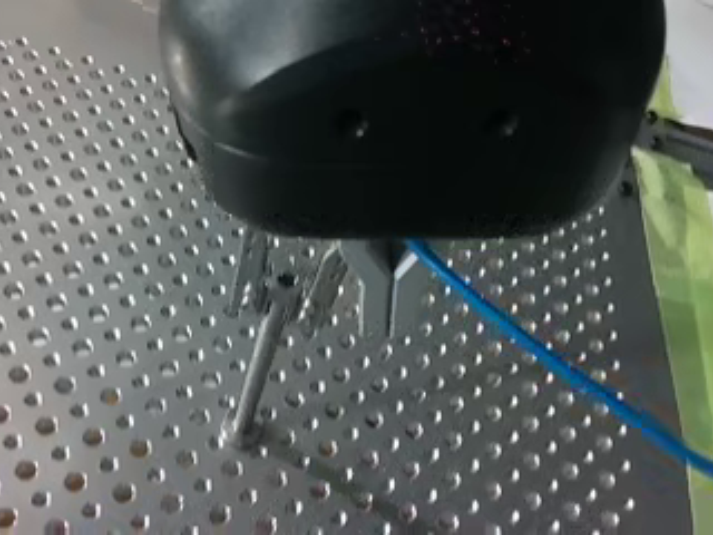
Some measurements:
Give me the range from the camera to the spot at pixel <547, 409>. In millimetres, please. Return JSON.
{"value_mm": 351}
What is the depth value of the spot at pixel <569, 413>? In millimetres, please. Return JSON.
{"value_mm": 354}
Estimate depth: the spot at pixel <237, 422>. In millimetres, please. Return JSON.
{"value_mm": 291}
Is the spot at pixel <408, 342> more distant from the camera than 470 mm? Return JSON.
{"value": false}
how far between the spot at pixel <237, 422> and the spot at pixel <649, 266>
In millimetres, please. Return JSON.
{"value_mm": 284}
